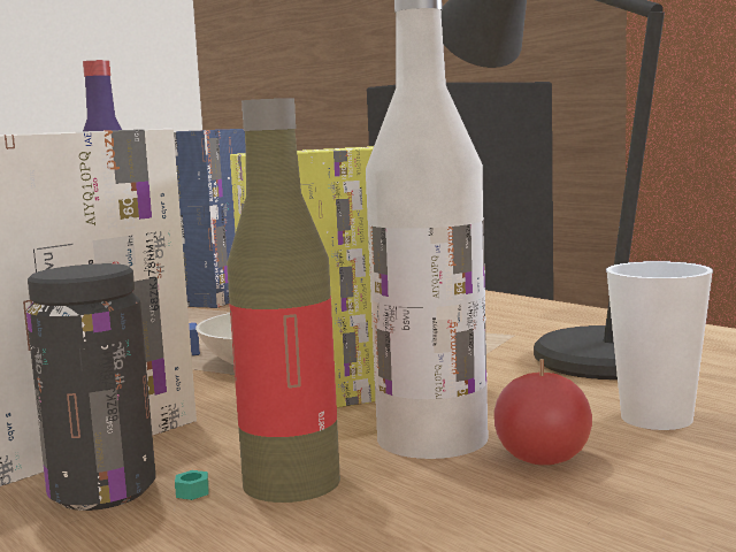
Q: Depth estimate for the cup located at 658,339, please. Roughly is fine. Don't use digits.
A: Twenty-three inches
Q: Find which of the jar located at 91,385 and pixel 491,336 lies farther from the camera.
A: Pixel 491,336
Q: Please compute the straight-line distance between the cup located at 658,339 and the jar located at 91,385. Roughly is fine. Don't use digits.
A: Fourteen inches
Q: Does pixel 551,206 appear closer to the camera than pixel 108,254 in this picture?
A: No
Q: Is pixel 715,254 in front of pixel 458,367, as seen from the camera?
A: No
